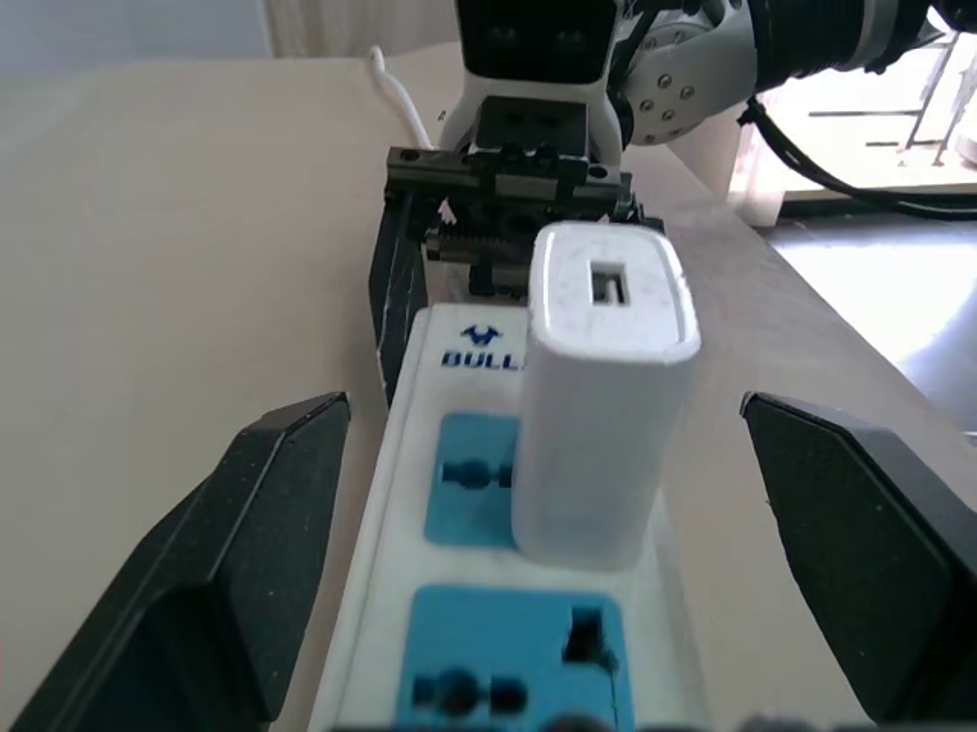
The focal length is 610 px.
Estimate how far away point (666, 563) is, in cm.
11.3
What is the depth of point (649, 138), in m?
0.276
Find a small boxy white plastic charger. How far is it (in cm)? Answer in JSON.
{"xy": [615, 342], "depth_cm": 8.6}
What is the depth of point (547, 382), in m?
0.089
